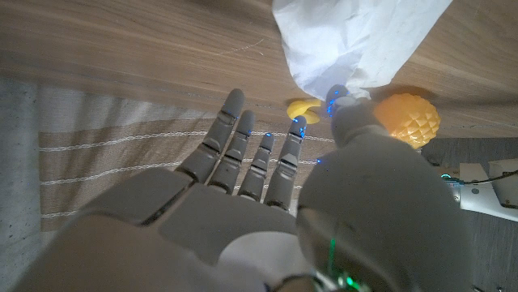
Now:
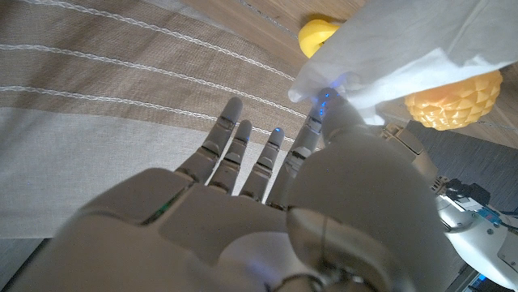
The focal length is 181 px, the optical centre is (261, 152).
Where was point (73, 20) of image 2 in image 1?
[134, 146]
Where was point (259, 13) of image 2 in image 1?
[256, 105]
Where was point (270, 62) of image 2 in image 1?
[275, 129]
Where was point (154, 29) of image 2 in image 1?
[186, 134]
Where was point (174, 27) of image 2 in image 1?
[200, 128]
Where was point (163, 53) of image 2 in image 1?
[194, 148]
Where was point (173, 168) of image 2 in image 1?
hidden
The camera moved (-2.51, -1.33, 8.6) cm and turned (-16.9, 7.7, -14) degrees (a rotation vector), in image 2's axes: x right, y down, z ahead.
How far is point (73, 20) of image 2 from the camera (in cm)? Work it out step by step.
Match in image 1: (134, 146)
Lens distortion: small, but non-square pixels can throw off triangulation
Depth ~ 47.6 cm
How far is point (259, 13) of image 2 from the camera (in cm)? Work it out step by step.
Match in image 1: (256, 105)
Lens distortion: small, but non-square pixels can throw off triangulation
Depth ~ 36.1 cm
